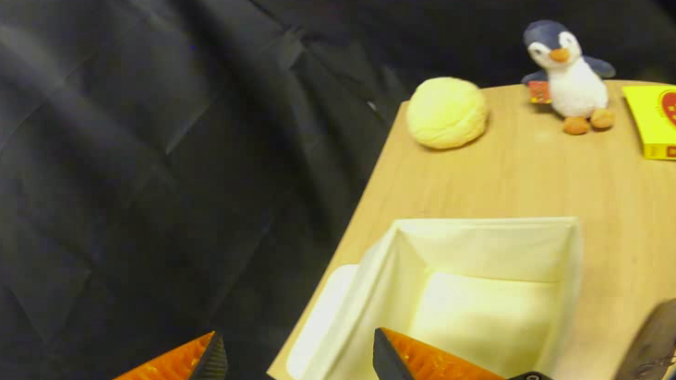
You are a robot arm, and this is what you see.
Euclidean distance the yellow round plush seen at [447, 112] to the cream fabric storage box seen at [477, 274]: 317mm
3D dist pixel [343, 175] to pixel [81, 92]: 830mm
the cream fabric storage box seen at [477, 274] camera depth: 348mm
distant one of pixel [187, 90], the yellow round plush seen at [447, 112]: pixel [187, 90]
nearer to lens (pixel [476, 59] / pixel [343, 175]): pixel [476, 59]
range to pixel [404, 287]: 334mm
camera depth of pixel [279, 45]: 784mm
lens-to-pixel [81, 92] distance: 459mm
